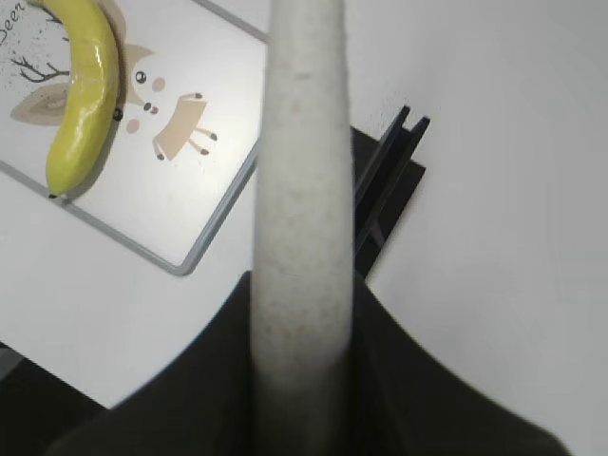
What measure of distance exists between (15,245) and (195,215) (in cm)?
16.0

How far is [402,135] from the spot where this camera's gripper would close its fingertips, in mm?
197

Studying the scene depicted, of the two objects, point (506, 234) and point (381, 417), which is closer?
point (381, 417)

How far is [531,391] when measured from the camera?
1.314ft

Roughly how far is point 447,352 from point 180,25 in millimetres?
369

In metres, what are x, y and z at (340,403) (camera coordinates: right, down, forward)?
(0.006, 0.033, 0.081)

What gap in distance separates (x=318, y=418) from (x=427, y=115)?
0.37 meters

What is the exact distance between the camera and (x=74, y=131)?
37.8 centimetres

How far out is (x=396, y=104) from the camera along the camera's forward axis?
41.3 cm

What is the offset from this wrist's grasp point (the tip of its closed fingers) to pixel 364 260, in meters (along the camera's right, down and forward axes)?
(0.052, 0.018, 0.282)

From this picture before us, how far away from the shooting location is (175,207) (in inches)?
16.00

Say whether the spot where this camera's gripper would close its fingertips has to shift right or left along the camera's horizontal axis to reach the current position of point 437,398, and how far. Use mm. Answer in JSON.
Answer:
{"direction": "right", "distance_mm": 20}

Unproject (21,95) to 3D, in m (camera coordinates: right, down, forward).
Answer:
(-0.250, -0.101, 0.412)

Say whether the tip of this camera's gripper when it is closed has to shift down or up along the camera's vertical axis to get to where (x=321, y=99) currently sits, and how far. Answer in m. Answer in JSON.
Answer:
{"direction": "up", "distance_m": 0.043}

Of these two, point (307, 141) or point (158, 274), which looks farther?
point (158, 274)

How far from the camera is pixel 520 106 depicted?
1.347ft

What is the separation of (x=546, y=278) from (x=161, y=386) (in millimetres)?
406

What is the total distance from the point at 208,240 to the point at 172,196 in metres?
0.05

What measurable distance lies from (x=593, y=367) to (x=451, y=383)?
0.41 meters

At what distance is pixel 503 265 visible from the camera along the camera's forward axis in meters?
0.41

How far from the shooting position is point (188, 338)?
1.335ft

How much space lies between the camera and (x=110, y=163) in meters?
0.41

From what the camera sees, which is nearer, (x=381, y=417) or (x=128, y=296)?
(x=381, y=417)

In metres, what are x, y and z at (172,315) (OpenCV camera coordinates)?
(-0.116, 0.092, 0.408)

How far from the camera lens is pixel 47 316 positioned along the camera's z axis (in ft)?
1.34
